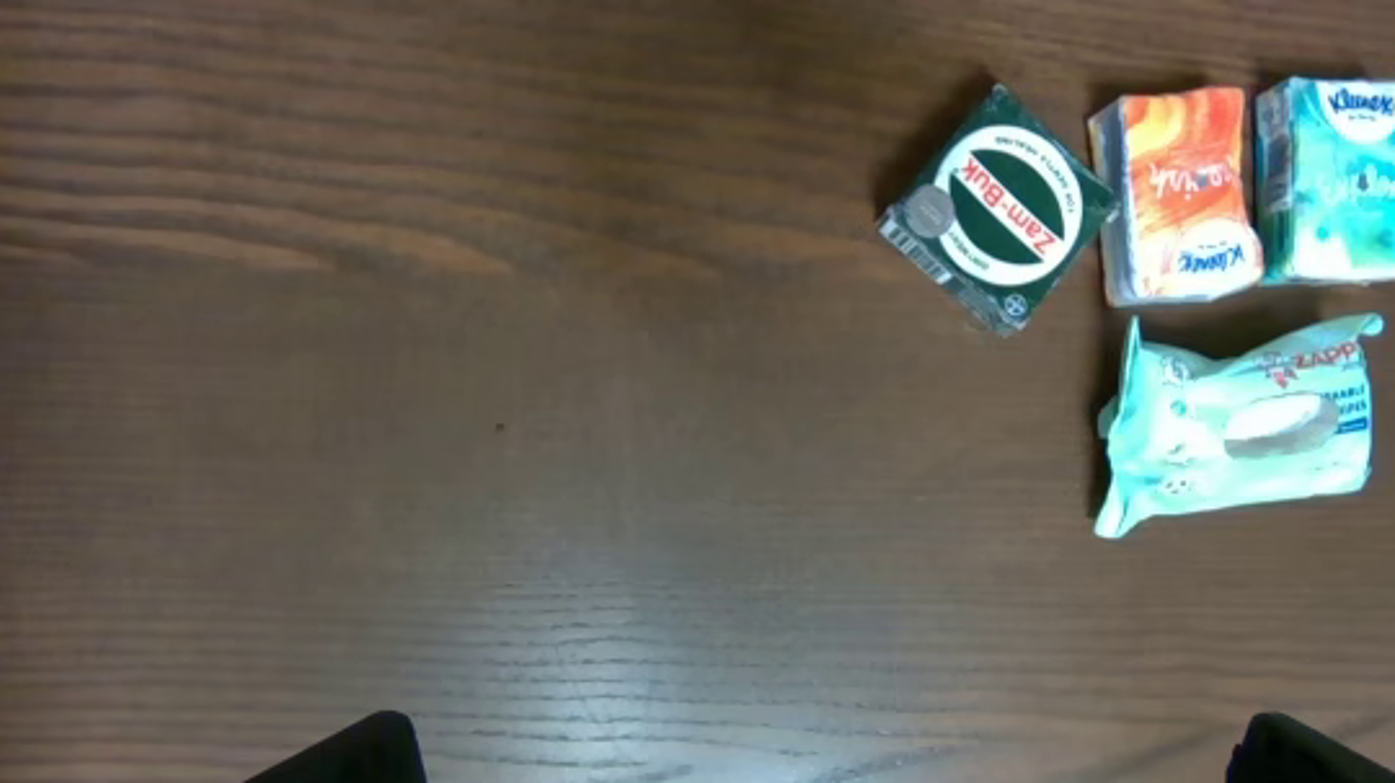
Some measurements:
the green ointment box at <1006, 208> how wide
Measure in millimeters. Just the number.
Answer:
60
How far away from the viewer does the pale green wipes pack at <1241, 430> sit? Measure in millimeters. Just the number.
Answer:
301
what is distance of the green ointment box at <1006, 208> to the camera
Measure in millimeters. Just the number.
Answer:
295
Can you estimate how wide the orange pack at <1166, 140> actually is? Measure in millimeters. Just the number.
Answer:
47
